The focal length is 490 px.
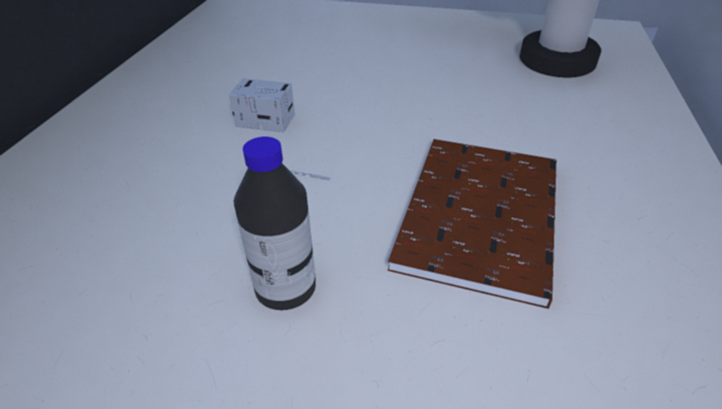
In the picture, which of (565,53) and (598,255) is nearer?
(598,255)

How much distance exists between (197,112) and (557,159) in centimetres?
52.9

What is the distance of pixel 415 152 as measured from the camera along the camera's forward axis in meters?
0.663

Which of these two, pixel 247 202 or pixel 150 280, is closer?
pixel 247 202

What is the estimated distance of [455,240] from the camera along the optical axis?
515 millimetres

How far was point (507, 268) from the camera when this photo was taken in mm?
485

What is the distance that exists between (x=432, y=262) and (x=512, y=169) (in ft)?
0.635

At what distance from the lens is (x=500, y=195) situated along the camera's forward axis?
570mm

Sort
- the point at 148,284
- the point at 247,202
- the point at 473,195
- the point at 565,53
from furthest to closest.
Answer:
the point at 565,53 > the point at 473,195 > the point at 148,284 > the point at 247,202

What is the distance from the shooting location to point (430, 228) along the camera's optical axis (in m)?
0.529

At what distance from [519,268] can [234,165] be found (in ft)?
1.247

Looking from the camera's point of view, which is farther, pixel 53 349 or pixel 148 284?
pixel 148 284

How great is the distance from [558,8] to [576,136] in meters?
0.242

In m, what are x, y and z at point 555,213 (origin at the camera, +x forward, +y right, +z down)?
(0.568, 0.228, 0.010)

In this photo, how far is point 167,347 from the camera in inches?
17.20

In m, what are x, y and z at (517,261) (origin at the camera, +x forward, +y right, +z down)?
(0.493, 0.159, 0.057)

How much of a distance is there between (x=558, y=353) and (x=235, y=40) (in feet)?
2.657

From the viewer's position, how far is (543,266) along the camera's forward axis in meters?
0.487

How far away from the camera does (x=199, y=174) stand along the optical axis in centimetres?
62.9

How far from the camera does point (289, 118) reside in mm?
717

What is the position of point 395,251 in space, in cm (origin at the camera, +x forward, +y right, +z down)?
(50.4, 3.6, 4.9)

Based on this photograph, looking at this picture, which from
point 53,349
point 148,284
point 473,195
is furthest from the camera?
point 473,195

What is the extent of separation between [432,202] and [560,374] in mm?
227
